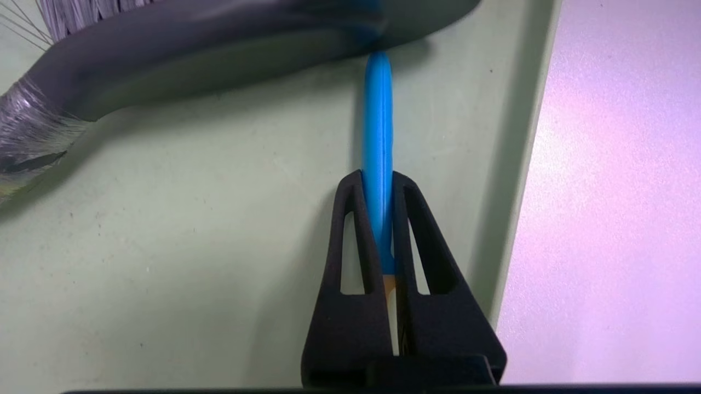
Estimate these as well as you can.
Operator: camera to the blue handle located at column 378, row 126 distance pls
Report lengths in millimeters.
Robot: 125 mm
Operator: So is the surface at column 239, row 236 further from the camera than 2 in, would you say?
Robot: yes
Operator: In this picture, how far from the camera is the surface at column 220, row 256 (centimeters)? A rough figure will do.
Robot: 14 cm
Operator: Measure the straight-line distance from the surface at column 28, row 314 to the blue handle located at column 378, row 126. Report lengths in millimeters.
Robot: 155 mm
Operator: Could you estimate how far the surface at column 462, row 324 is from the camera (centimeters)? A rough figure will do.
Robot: 7 cm
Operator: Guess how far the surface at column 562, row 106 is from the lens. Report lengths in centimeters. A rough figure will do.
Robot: 15 cm
